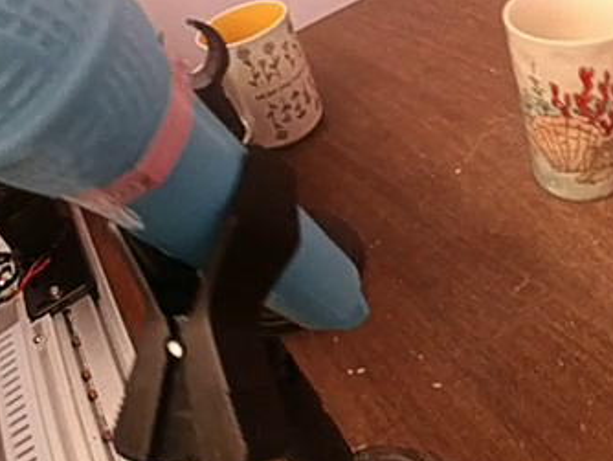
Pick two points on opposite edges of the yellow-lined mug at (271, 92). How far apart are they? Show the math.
Physical size ≈ 14.1 cm
Edge pixels: (239, 6), (291, 144)
Size in pixels = √((291 − 239)² + (144 − 6)²) = 147 px
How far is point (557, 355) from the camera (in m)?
0.347
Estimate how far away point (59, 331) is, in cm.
49.7
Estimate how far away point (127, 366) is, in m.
0.451
